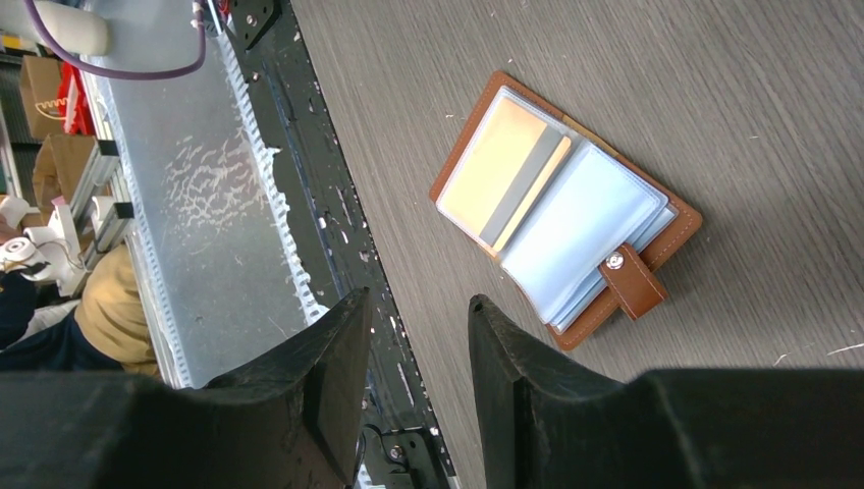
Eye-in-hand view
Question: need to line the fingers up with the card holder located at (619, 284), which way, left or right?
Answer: Right, as far as I can tell.

